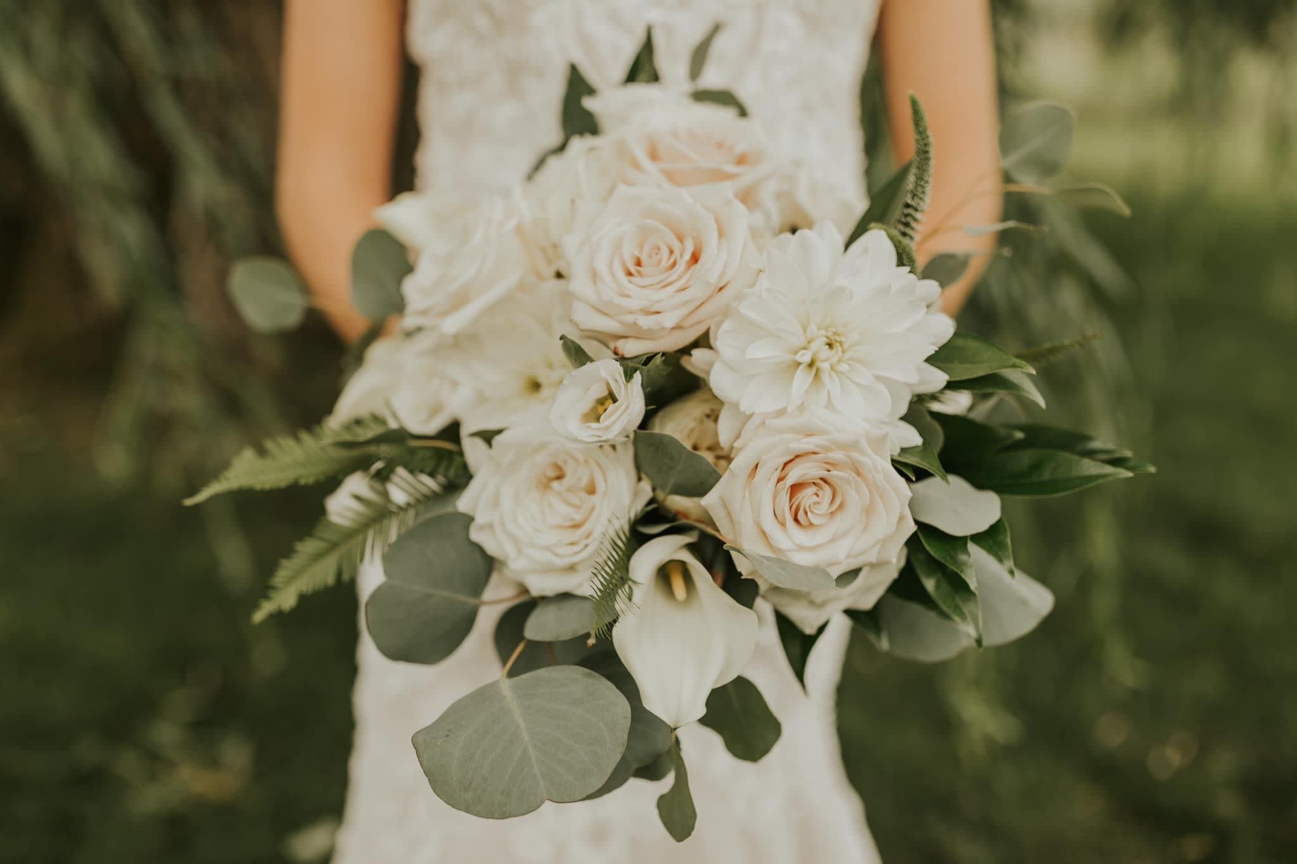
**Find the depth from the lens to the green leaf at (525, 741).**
57.3 centimeters

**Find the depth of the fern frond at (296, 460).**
65.0 centimeters

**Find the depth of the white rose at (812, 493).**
58.7 centimeters

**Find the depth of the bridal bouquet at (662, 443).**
58.6 centimeters

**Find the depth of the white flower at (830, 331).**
59.1 centimeters

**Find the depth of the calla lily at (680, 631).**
61.1 centimeters

